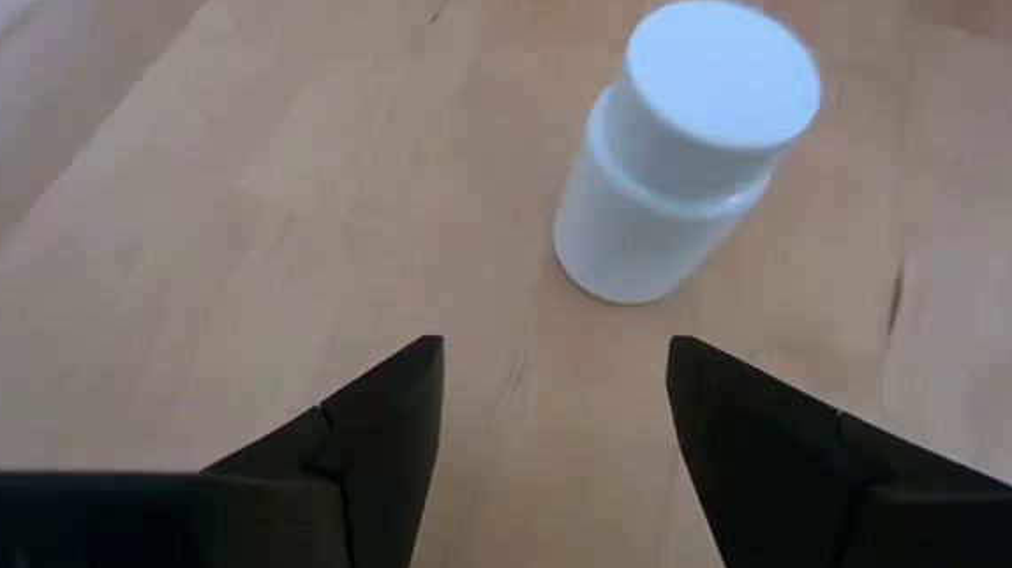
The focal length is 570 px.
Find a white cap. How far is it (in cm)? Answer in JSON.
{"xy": [714, 101], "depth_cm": 9.9}
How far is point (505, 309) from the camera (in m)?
0.155
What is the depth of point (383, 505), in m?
0.071
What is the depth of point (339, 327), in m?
0.150
